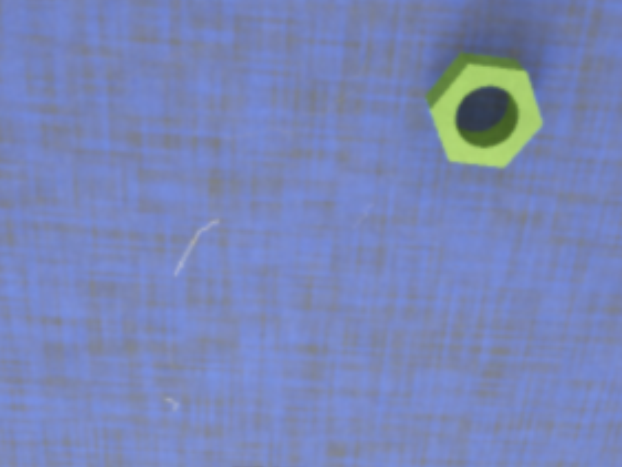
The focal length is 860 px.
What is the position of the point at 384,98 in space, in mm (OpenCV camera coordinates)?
(20, -36, 234)

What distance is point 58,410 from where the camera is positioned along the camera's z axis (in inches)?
10.93

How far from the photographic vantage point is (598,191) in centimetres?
24.5

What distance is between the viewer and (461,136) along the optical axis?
0.23 meters

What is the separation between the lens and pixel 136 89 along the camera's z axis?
9.21 inches

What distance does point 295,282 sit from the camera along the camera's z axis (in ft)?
0.85

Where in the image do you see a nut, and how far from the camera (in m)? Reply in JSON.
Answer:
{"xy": [505, 129], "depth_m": 0.229}

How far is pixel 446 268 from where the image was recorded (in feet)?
0.84

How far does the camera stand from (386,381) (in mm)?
273

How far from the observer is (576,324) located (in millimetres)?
263
